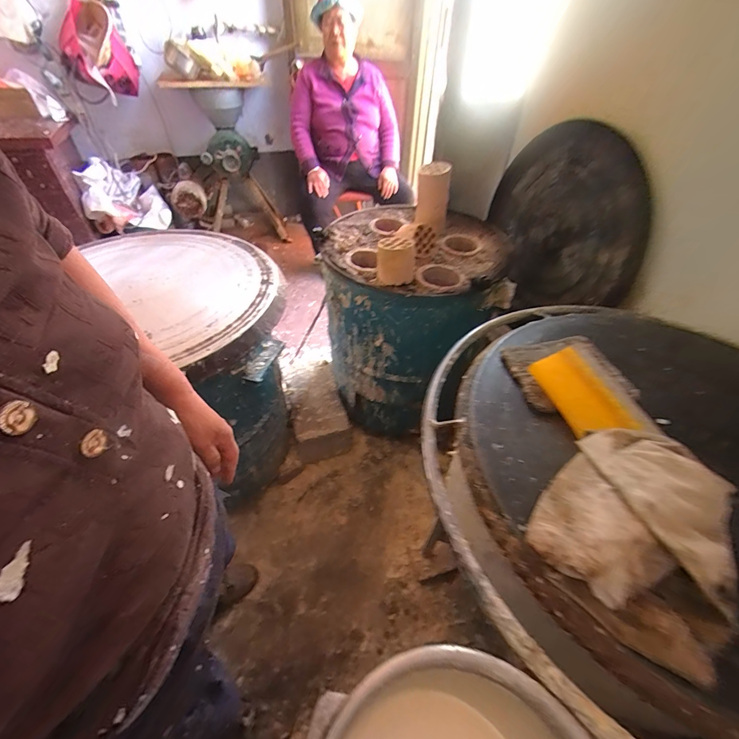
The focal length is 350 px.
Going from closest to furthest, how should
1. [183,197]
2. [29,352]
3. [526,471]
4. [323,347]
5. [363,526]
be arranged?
1. [29,352]
2. [526,471]
3. [363,526]
4. [323,347]
5. [183,197]

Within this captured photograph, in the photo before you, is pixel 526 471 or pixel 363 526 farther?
pixel 363 526

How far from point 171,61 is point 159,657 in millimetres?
2476

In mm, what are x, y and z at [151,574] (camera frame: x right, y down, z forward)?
(-141, 133, 229)

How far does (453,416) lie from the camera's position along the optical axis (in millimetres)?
578

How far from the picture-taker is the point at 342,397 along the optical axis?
1367 millimetres

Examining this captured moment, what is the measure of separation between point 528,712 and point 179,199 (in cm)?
260.5

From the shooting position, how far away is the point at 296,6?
2027 millimetres

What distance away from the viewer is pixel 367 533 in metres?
1.159

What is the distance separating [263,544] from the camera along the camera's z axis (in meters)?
1.126

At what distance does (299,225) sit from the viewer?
2.467 m

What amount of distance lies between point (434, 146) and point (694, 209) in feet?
6.419

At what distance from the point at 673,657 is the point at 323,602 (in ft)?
2.997

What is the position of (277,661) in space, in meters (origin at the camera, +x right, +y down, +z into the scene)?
(-0.241, 0.771, 0.932)

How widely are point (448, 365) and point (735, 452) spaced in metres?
0.415

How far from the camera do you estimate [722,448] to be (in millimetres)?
492

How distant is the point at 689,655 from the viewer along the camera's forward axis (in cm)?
32.1

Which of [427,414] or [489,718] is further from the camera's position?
[427,414]

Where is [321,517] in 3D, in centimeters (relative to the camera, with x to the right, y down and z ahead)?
(-16.2, 50.2, 119.5)

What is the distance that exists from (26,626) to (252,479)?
100.5cm

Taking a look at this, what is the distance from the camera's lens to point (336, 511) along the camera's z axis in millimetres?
1206

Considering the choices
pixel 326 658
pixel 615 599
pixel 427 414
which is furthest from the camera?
pixel 326 658

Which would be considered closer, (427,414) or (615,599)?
(615,599)
